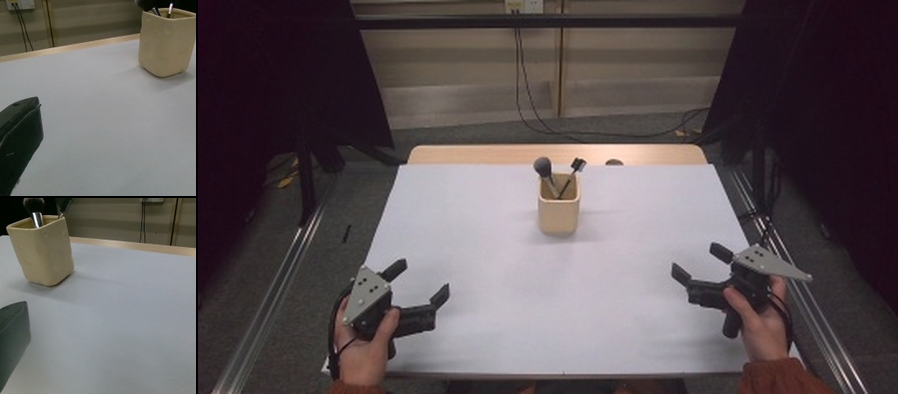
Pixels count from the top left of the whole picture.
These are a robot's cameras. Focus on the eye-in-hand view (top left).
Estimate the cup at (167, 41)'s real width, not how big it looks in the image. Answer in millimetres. Around 95 millimetres across.
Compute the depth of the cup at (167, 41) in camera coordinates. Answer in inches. Its depth is about 12.3 inches.
